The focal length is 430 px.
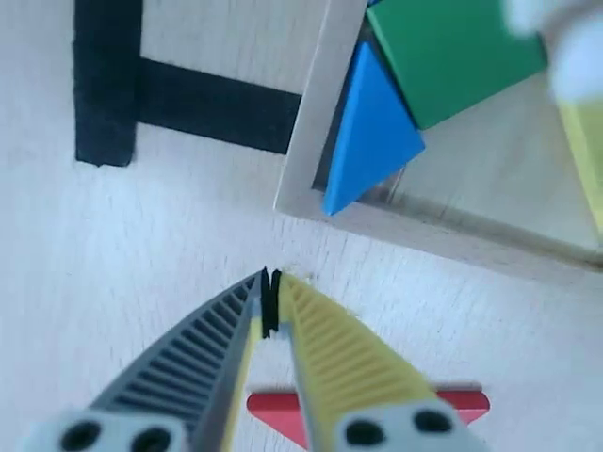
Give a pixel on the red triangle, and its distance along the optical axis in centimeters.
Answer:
(274, 411), 16.8 centimeters

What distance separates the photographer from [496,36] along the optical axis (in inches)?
4.33

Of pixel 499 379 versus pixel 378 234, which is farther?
pixel 499 379

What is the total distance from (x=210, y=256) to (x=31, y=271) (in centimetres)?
6.6

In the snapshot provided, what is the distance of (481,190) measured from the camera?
134 millimetres

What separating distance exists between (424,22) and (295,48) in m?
0.034

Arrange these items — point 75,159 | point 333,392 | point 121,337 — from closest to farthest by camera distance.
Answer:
point 333,392, point 75,159, point 121,337

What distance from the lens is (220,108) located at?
12.7 cm

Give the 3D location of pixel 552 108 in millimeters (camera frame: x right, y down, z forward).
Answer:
(74, -32, 122)

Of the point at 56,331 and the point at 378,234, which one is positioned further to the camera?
the point at 56,331

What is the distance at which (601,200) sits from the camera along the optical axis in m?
0.128

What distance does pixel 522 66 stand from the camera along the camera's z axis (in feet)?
0.370

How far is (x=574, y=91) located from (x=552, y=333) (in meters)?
0.089

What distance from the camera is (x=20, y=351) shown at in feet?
0.561

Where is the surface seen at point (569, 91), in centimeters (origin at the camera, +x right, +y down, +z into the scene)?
(7.5, -3.5, 11.5)

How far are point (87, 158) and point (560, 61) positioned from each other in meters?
0.138

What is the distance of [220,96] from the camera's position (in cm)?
12.6

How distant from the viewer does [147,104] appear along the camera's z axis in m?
0.128
